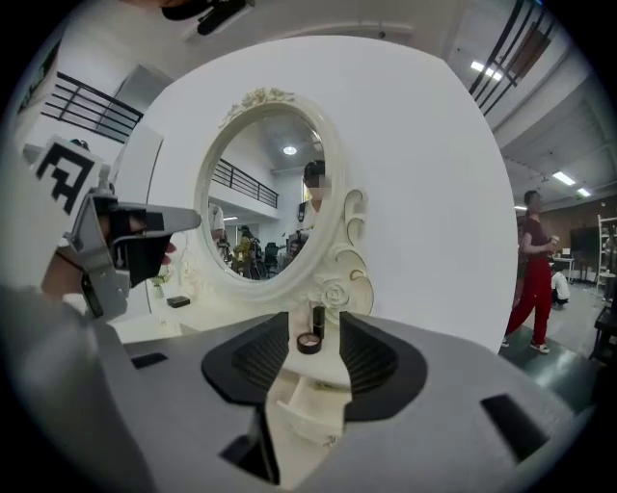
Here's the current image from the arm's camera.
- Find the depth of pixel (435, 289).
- 0.285 metres
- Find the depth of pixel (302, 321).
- 0.290 metres
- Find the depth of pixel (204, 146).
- 0.422 metres
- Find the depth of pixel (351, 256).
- 0.301 metres
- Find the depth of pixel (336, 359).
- 0.214 metres
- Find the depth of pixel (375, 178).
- 0.305 metres
